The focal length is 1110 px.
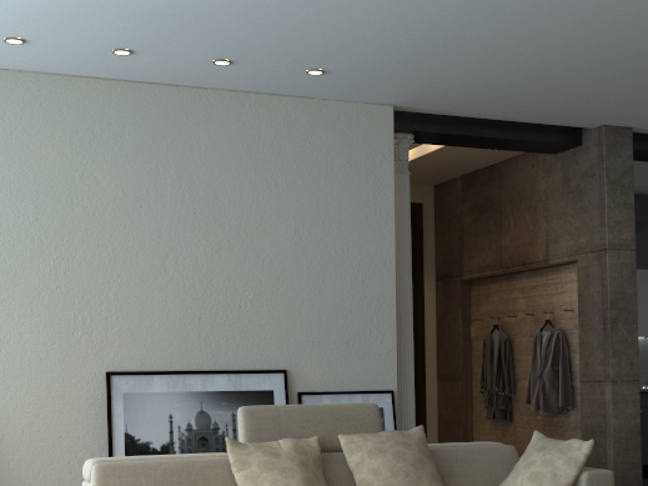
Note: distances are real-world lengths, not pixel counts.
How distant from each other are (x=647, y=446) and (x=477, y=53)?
594 centimetres

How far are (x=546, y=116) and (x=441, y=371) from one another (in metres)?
3.51

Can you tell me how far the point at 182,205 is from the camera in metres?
7.25

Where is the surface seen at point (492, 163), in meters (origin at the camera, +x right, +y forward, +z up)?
(1.53, 10.05, 0.72)

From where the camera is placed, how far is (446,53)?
21.7 ft

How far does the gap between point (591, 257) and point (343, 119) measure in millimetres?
2339

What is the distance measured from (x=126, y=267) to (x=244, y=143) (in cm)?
115

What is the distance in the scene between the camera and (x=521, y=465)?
585 cm

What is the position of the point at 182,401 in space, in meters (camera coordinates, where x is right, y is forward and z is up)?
(-0.90, 7.05, -1.01)

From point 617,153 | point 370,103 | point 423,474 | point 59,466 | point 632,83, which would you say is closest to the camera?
point 423,474

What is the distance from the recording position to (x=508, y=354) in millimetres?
9789

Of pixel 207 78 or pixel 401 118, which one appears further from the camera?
pixel 401 118

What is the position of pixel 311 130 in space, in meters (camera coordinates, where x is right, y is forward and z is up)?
(-0.08, 7.64, 0.77)

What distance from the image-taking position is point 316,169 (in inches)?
300

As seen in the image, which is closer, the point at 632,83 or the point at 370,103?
the point at 632,83

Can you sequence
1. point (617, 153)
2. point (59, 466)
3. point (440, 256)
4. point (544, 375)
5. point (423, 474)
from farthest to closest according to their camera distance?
1. point (440, 256)
2. point (544, 375)
3. point (617, 153)
4. point (59, 466)
5. point (423, 474)

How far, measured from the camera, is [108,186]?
7096 mm

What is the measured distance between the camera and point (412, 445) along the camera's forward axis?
579cm

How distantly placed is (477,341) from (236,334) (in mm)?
3789

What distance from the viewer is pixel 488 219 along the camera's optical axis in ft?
33.3

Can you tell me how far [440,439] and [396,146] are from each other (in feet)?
12.3

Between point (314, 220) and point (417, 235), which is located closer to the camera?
point (314, 220)

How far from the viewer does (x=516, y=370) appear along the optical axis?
978 centimetres
